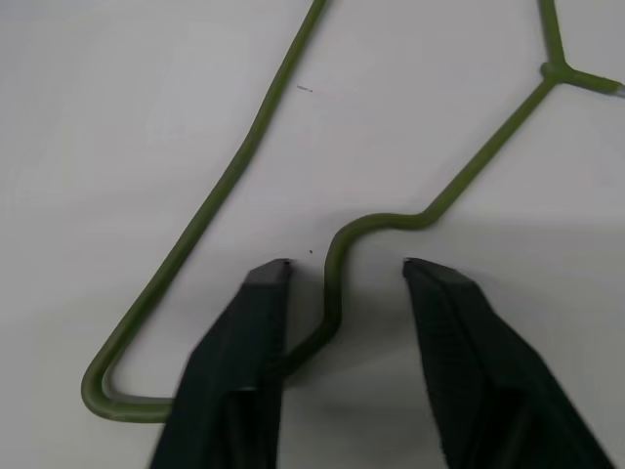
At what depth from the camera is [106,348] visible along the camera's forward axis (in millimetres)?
95

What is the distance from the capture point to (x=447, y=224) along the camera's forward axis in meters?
0.105

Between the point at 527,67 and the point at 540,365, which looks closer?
the point at 540,365

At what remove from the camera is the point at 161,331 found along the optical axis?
0.098m

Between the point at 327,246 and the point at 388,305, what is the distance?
0.022 metres

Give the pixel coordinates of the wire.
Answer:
(337, 258)

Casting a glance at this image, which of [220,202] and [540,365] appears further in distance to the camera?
[220,202]

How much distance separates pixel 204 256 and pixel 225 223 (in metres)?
0.010

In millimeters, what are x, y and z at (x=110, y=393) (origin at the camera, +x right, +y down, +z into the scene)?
(-48, 38, 92)

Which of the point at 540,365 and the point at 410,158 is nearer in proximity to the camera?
the point at 540,365

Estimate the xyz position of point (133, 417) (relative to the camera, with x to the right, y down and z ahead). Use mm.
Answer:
(-41, 43, 90)

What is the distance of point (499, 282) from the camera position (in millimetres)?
101

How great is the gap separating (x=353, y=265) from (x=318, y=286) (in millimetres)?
11

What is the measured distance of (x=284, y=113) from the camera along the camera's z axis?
0.374 feet

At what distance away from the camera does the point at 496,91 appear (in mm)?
117

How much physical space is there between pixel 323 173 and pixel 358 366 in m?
0.052

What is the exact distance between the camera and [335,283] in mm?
99

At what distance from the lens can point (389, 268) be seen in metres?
0.102
